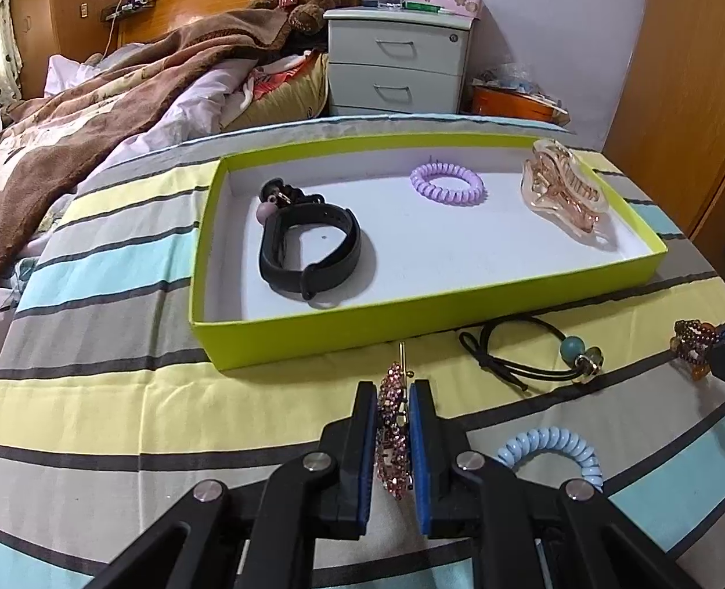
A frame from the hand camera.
[INFO] 3D distance between point 125,289 and point 467,384: 8 inches
[INFO] point 530,58 to point 382,187 straight line: 51 inches
[INFO] viewer distance to point 145,98: 25 inches
[INFO] point 201,208 / point 212,411 distance: 6 inches
